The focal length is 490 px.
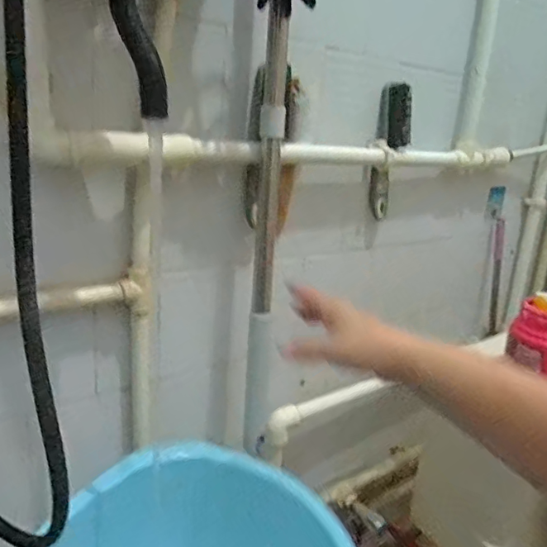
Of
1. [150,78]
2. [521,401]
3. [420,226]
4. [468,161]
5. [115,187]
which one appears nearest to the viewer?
[521,401]

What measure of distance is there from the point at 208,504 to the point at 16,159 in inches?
18.38

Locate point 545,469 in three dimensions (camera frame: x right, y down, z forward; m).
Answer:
(0.198, 0.141, 0.349)

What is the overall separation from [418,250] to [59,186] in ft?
2.250

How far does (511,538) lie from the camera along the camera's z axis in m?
0.656

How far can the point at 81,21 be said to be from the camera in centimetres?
47.8

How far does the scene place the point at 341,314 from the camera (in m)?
0.431

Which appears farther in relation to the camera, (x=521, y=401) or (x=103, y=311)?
(x=103, y=311)

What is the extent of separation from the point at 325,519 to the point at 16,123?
0.531 metres

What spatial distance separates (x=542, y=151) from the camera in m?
0.997

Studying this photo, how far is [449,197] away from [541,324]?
0.410m

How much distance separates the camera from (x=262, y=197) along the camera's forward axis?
1.967 feet

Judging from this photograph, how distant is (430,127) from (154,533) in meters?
0.806

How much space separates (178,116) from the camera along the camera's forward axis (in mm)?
570

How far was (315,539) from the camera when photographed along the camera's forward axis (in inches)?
23.63

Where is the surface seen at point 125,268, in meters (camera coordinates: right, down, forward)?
(-0.171, -0.007, 0.578)

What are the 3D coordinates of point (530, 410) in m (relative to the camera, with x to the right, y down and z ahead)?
(0.188, 0.100, 0.351)

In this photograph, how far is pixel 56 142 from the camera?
0.478 m

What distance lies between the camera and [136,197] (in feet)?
1.832

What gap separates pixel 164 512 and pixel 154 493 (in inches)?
1.08

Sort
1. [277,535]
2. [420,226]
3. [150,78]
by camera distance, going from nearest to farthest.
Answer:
[150,78] < [277,535] < [420,226]

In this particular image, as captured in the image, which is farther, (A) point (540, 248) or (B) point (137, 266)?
(A) point (540, 248)

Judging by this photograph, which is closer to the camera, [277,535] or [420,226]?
[277,535]
